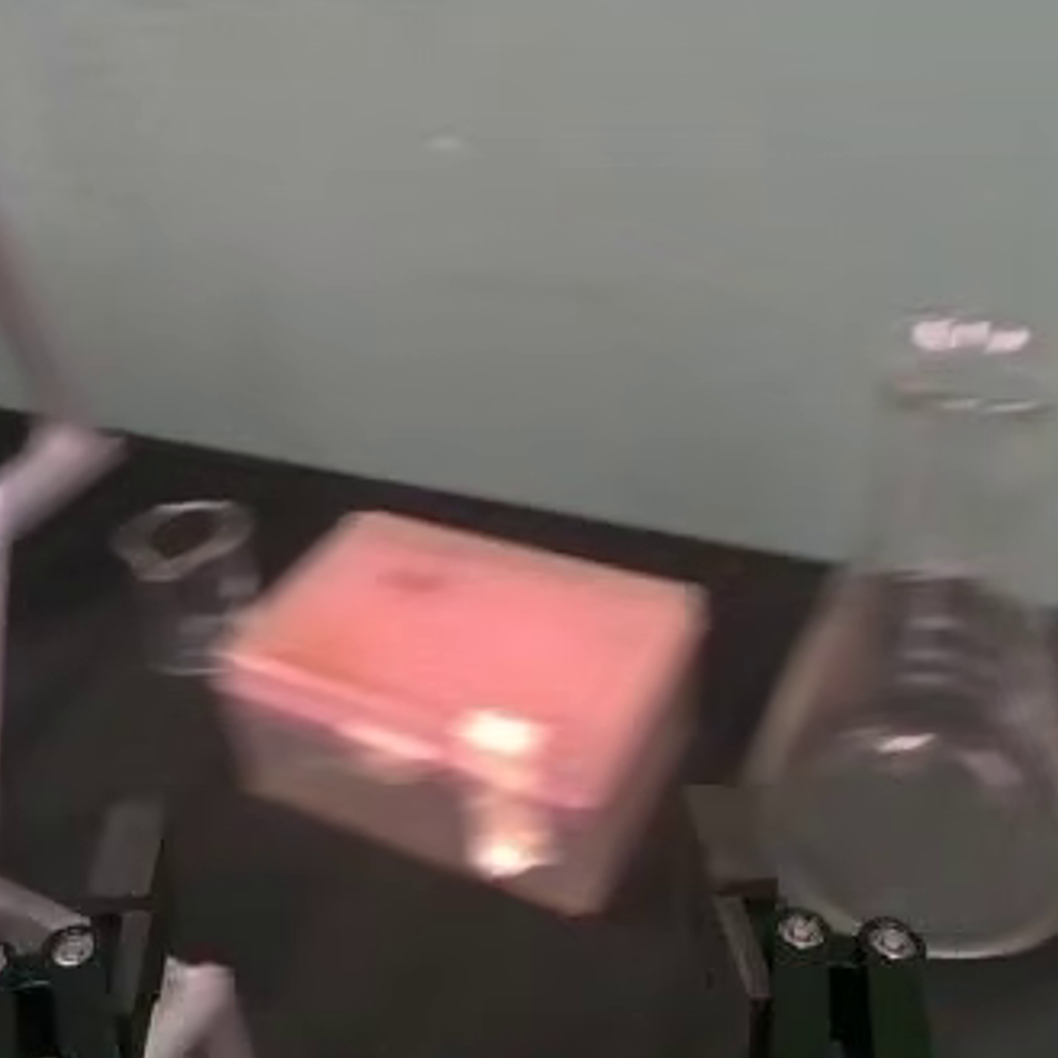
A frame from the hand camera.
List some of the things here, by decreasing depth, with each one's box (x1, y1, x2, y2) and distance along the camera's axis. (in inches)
1. small glass beaker: [113, 502, 257, 675]; 16.7 in
2. pink pipette tip box: [215, 515, 704, 913]; 13.1 in

